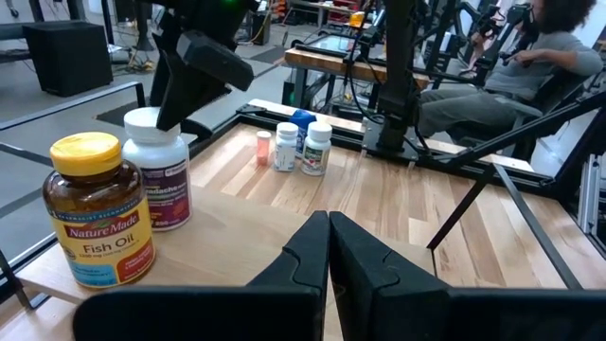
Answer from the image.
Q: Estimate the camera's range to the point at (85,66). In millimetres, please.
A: 2713 millimetres
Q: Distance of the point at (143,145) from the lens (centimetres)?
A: 30.1 centimetres
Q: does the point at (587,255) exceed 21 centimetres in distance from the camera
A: Yes
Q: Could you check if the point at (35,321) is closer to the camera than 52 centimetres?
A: Yes
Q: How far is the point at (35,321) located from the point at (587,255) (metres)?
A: 0.735 metres
